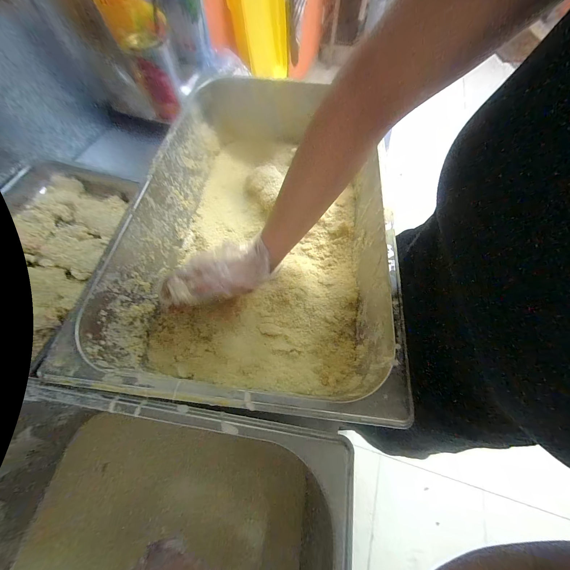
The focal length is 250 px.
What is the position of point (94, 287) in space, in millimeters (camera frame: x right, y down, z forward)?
(-195, 3, 252)

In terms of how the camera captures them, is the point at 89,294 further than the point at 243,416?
Yes

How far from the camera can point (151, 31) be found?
505 millimetres

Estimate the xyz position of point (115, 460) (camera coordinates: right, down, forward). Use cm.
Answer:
(-24.8, 25.7, 35.9)

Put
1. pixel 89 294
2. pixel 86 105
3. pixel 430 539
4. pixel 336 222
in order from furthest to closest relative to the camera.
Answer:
pixel 430 539, pixel 86 105, pixel 336 222, pixel 89 294

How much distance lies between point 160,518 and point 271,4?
1.42 metres

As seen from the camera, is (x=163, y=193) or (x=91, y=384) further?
(x=163, y=193)

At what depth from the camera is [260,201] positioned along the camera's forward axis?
46.2 centimetres

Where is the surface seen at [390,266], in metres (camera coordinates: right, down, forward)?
(0.112, -0.020, 0.263)

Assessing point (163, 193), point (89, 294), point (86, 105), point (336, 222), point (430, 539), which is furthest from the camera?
point (430, 539)

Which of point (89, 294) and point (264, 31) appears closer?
point (89, 294)

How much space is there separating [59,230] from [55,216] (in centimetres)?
4.0

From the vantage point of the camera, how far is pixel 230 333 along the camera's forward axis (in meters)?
0.33

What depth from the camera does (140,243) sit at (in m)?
0.31

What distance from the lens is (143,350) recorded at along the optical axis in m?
0.31

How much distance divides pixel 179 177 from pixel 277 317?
0.27 m

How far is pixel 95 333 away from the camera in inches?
9.77

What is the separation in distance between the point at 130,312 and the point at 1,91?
1.567 feet

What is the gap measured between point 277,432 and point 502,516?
0.54m

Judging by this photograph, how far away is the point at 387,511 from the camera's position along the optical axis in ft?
3.06

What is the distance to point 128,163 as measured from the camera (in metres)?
0.61

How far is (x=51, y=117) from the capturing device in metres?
0.48

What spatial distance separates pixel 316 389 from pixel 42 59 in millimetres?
738
